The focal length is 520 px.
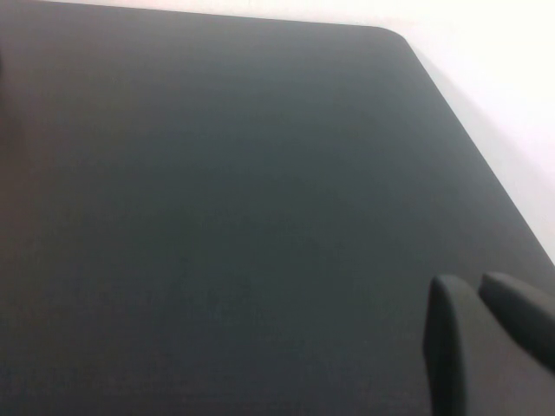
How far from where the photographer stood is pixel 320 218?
0.365 meters

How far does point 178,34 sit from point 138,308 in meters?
0.342

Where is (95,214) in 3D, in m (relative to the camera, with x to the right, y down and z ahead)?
(-0.109, 0.000, 0.327)

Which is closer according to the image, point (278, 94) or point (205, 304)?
point (205, 304)

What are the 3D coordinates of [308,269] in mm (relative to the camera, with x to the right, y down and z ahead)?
(24, 35, 327)

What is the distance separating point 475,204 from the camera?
41.2cm

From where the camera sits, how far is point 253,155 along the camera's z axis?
15.93 inches

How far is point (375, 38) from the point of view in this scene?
625 mm

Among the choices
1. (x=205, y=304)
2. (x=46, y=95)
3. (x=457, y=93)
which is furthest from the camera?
(x=457, y=93)

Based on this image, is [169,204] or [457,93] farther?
[457,93]

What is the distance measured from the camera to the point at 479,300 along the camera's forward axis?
100mm

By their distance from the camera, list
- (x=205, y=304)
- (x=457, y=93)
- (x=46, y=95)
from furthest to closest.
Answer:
1. (x=457, y=93)
2. (x=46, y=95)
3. (x=205, y=304)

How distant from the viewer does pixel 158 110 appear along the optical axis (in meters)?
0.424

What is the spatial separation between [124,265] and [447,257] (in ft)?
0.703

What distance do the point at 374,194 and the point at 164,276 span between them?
0.177 meters

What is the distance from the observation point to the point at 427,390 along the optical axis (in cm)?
28.1

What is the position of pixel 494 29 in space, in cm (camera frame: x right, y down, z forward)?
(23.9, -19.7, 56.0)

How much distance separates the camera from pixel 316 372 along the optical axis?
0.904ft

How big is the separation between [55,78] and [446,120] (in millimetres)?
353

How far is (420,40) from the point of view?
63.8 centimetres

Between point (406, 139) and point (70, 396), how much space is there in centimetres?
34.3

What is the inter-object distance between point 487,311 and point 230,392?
0.187 meters

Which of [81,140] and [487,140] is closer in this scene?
[81,140]
